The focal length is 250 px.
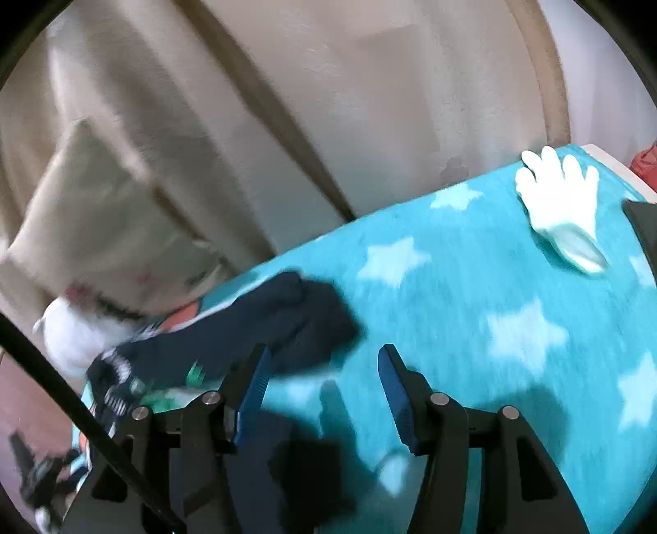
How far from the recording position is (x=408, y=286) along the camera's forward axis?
185 mm

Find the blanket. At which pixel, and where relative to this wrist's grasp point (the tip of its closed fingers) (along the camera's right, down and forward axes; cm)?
(472, 312), offset (9.8, -1.6, 1.9)

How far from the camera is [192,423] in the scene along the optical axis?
0.060 metres

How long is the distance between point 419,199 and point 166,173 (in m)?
0.267

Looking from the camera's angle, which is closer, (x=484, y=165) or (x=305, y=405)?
(x=305, y=405)

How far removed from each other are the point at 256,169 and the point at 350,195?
0.336 ft

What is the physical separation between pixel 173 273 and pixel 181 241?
0.043m

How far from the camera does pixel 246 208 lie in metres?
0.267

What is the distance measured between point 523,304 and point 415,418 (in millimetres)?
125

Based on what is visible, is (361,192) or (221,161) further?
(361,192)

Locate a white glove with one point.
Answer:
(563, 206)

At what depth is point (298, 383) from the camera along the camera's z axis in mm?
175

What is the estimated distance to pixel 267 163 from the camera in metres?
0.211

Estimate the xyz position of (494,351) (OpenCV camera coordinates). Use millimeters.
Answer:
(103, 42, 125)

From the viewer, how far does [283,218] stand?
26.3 cm

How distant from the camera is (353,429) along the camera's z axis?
13.6 centimetres

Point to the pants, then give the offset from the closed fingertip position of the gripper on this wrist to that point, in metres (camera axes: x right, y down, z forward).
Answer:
(263, 325), offset (-0.050, -0.002, 0.067)

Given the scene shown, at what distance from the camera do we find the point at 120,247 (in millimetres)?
198

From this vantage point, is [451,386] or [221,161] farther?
[221,161]

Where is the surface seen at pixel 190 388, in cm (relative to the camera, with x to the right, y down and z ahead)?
(-12.2, 9.7, 19.1)
